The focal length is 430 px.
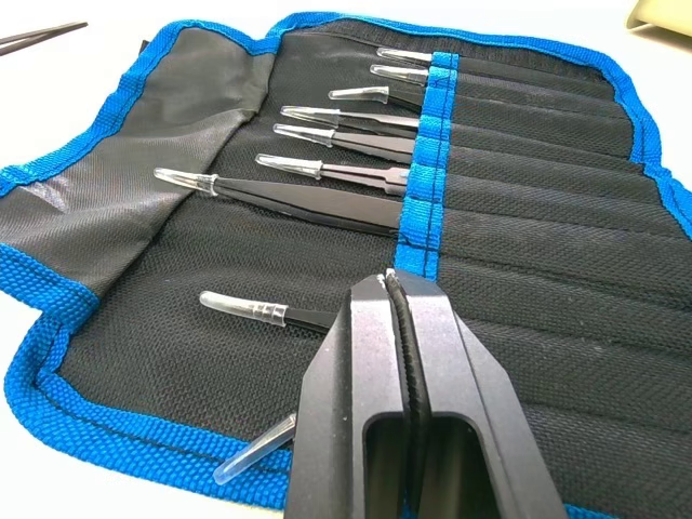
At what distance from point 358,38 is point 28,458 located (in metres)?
0.227

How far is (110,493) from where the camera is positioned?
0.093 m

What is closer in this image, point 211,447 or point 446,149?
point 211,447

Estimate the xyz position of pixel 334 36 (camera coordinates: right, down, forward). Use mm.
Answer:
(-7, -121, 230)

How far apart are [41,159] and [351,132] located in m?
0.119

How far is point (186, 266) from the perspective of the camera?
0.440ft

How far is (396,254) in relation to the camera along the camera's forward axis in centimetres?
13.2

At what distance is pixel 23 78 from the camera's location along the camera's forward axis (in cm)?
19.9

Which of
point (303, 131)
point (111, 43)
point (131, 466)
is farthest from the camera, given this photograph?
point (111, 43)

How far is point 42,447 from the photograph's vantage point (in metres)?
0.098

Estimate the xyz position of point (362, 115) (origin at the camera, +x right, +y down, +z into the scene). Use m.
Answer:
(0.007, -0.065, 0.191)

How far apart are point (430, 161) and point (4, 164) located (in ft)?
0.522

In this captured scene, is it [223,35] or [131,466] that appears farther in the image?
[223,35]

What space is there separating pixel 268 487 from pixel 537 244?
105 mm

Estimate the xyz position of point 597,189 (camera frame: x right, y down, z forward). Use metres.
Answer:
(0.096, -0.026, 0.161)

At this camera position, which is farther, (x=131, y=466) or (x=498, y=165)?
(x=498, y=165)

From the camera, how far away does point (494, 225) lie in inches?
5.54

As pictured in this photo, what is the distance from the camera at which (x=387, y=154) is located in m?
0.171

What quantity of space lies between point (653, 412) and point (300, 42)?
22.2 cm

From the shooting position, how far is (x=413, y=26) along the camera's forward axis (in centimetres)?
23.6

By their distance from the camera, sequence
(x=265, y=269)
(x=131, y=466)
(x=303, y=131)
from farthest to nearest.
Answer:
(x=303, y=131) → (x=265, y=269) → (x=131, y=466)

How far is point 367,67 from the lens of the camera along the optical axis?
215 mm

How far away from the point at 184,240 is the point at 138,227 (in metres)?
0.015
